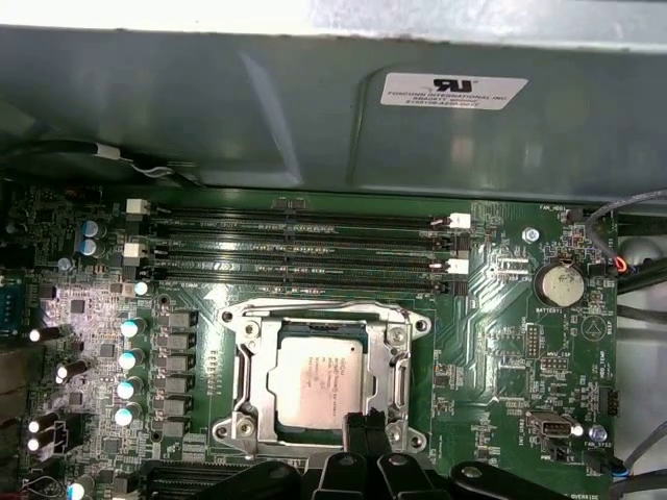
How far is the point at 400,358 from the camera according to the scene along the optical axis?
19.4 centimetres

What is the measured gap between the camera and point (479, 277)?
201mm

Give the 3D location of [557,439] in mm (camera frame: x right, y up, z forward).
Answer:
(107, -87, 194)

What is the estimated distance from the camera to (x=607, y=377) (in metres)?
0.199

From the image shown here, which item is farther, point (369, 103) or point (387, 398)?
point (387, 398)

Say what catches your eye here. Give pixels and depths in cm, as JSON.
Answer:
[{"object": "lowered cpu cover", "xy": [252, 365], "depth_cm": 19.4}]

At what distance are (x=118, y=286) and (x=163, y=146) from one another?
8.3 centimetres

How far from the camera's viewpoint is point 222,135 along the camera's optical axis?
0.465 ft

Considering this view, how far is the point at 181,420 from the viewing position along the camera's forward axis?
19.6 cm

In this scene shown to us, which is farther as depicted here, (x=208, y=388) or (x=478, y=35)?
(x=208, y=388)

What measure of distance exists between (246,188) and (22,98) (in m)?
0.101

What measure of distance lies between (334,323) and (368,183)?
0.220 ft

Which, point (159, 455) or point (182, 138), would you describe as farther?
point (159, 455)

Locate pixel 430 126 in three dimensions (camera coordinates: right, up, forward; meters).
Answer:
(0.028, 0.037, 0.116)

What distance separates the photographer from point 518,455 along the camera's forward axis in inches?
7.78

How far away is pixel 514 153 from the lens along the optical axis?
0.137 metres

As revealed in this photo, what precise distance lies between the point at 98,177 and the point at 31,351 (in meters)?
0.088

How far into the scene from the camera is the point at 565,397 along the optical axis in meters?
0.199
